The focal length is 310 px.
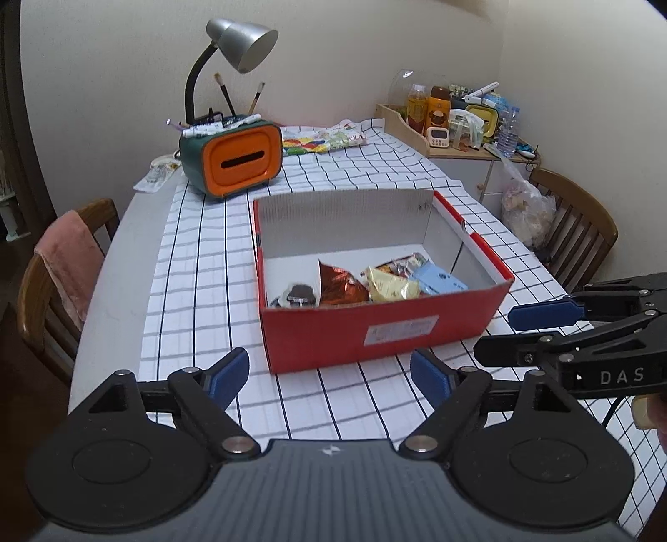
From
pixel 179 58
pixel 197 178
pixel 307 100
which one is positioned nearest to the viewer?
pixel 197 178

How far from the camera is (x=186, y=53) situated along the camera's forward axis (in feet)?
2.284

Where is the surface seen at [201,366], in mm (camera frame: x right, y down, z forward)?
(-151, 104, 335)

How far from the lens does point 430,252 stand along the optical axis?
50.5cm

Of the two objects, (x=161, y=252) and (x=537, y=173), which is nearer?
(x=161, y=252)

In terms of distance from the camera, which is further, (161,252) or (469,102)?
(469,102)

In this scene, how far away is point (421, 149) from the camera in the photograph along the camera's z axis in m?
0.848

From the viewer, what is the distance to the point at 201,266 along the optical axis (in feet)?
1.523

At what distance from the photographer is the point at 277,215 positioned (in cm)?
43.9

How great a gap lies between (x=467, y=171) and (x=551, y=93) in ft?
1.794

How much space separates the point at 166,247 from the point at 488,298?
50.3cm

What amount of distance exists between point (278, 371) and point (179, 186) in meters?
0.529

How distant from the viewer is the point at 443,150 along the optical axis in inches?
34.72

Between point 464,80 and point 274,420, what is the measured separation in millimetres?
1345

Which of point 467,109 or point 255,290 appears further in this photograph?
point 467,109

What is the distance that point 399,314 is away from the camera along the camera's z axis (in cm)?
29.7

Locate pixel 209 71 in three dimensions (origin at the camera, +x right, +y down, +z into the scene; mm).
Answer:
(-383, -656, 781)

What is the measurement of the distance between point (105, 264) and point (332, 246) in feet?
1.349

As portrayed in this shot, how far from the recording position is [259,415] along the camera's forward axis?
0.299 m

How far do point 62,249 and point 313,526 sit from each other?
0.722 m

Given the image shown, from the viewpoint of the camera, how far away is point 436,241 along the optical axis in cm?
48.2

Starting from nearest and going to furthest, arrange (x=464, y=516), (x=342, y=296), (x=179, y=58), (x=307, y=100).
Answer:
(x=464, y=516) < (x=342, y=296) < (x=179, y=58) < (x=307, y=100)

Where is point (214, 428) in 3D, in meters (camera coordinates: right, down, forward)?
(-0.027, 0.036, 0.064)
